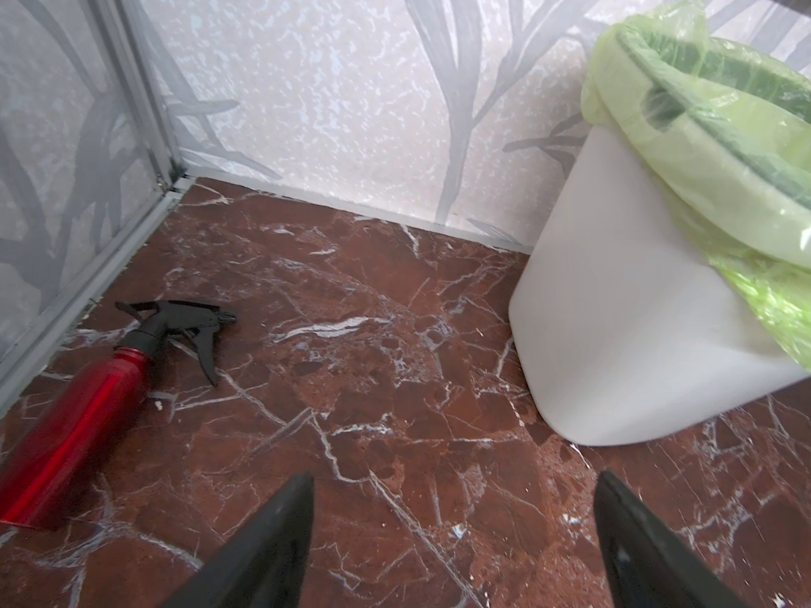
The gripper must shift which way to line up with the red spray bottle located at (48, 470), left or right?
Pretty sure it's left.
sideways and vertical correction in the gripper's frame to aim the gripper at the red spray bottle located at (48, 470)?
It's 10.5 in left and 4.6 in down.
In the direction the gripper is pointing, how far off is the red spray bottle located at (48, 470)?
4.0 in forward.
